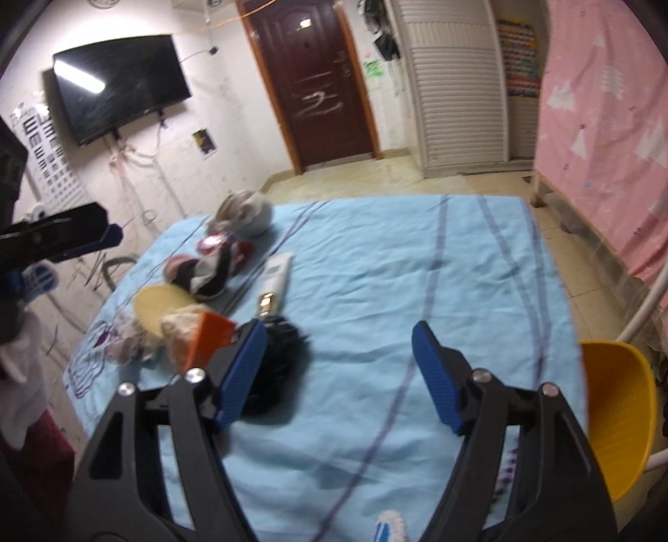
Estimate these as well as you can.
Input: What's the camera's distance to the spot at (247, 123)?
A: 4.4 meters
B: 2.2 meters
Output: B
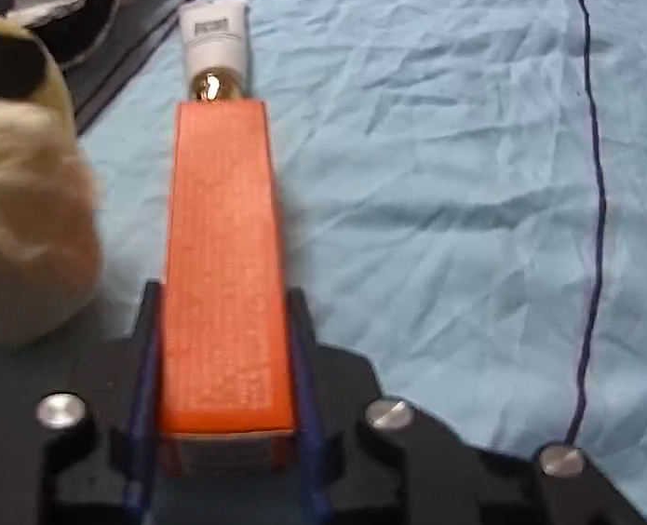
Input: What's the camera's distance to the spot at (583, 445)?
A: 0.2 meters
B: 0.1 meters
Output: B
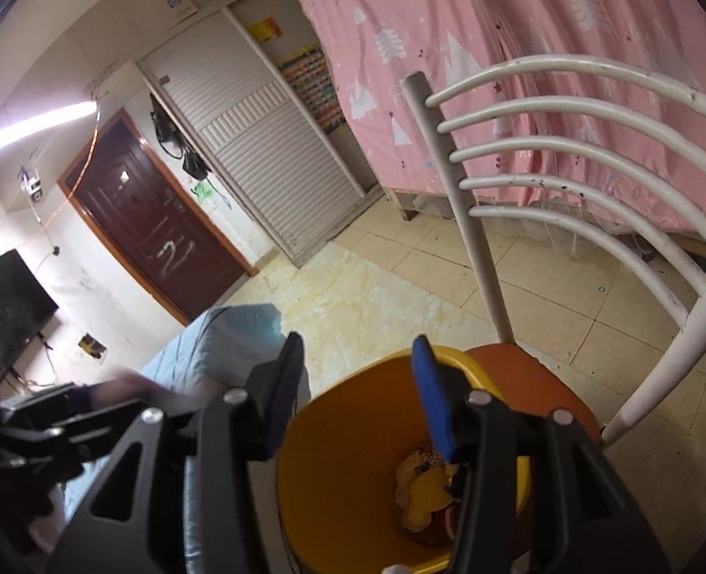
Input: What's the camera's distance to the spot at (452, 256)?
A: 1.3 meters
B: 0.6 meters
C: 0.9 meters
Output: A
